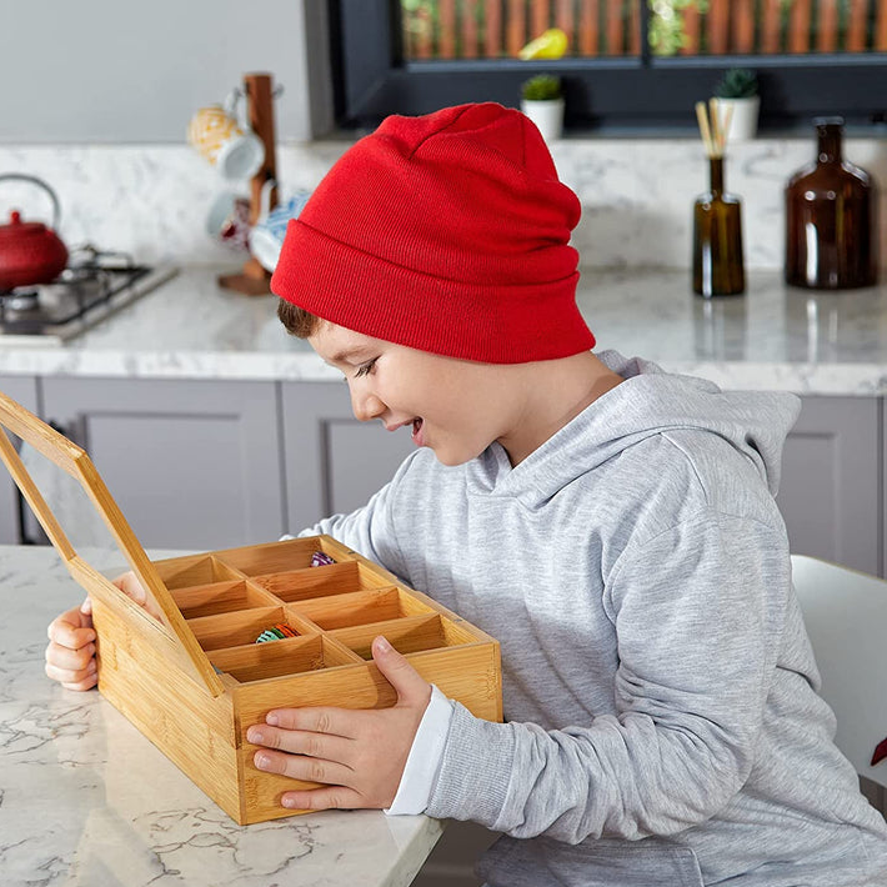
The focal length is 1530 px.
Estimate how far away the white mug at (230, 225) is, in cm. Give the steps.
Endpoints: (228, 191), (228, 248)
Real span ≈ 10.5 cm
Apparent span = 248 - 191 = 57 px
Distance = focal length * real span / apparent span = 1530 * 10.5 / 57 = 281.8 cm
